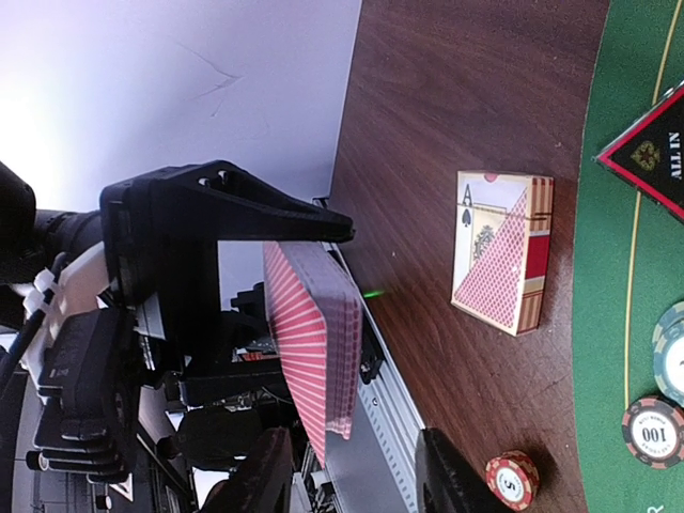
left or right the red-rimmed black triangle: right
tool-frame up/down offset to the red-rimmed black triangle: up 8.0 cm
the red-rimmed black triangle depth (from camera): 11.2 cm
